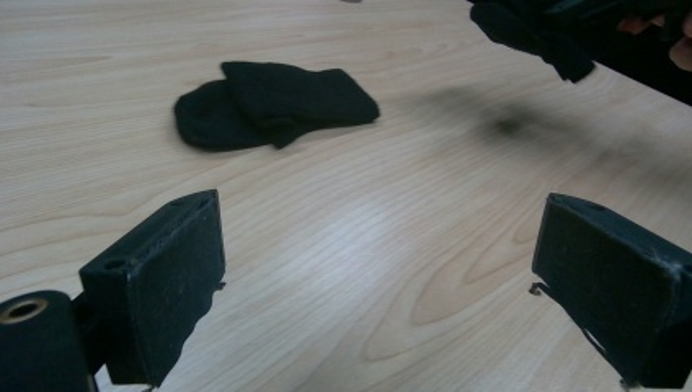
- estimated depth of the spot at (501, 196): 23.3 cm
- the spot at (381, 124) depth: 26.8 cm
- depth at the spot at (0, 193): 16.3 cm
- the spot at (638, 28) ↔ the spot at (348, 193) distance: 20.6 cm
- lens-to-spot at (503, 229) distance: 21.1 cm
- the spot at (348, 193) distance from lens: 20.7 cm
